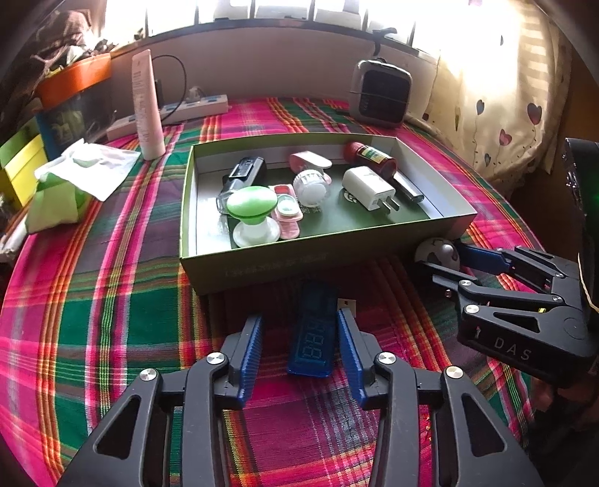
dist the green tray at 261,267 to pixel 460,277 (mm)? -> ~119mm
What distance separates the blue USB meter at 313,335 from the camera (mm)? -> ~111mm
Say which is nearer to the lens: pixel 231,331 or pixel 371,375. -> Pixel 371,375
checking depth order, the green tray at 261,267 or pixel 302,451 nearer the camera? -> Pixel 302,451
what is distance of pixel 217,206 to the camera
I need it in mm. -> ~168mm
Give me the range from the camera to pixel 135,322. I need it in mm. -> ~114mm
